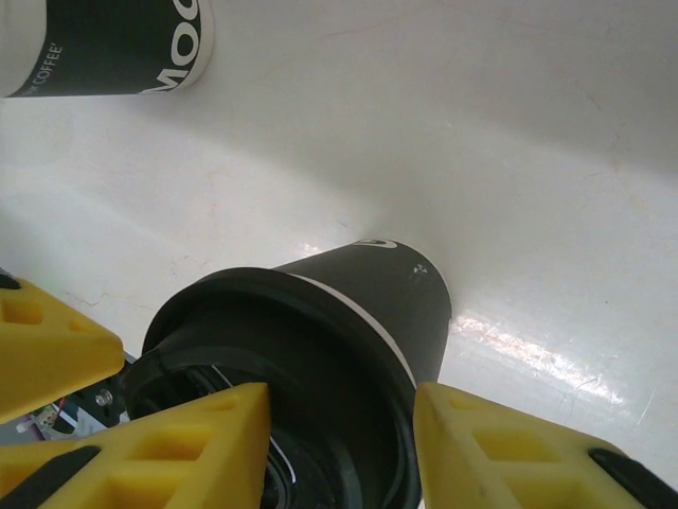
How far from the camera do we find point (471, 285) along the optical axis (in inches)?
7.50

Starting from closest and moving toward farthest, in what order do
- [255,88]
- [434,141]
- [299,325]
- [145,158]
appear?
[299,325]
[434,141]
[255,88]
[145,158]

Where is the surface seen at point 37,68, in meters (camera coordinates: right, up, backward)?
(-0.106, 0.066, -0.146)

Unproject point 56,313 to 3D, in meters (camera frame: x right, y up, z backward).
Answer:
(-0.087, -0.018, -0.129)

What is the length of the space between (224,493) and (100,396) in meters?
0.331

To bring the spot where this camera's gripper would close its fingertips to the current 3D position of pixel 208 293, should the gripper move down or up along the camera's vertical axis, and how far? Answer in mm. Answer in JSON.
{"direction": "up", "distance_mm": 23}

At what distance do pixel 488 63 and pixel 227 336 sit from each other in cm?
14.6

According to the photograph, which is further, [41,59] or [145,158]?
[145,158]

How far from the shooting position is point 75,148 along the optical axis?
28.6 cm

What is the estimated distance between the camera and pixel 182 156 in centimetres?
24.5

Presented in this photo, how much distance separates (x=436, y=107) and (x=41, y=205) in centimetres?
30.8

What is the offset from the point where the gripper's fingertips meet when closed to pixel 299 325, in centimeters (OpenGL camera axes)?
(-1.0, 1.7, -0.4)

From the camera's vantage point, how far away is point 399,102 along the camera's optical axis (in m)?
0.184

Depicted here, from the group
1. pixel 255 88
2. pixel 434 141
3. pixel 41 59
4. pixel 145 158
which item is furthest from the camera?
pixel 145 158

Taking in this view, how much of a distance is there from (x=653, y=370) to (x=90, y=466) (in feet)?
0.646

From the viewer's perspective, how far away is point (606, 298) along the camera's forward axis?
0.551 ft

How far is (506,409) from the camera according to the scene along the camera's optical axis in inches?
3.01

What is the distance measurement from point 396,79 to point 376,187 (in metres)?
0.048

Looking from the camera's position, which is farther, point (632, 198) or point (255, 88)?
point (255, 88)

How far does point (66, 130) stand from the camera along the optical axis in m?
0.285

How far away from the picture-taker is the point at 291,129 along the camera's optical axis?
0.210 metres

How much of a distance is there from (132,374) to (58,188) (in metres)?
0.262

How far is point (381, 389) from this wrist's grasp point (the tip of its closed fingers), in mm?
9

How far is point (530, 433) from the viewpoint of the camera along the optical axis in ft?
0.227

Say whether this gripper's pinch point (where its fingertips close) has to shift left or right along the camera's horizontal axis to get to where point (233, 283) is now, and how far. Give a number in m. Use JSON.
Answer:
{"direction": "left", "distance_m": 0.027}

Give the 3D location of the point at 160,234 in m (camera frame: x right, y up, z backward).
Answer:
(-0.115, 0.013, -0.271)

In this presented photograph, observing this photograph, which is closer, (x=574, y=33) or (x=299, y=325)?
(x=299, y=325)
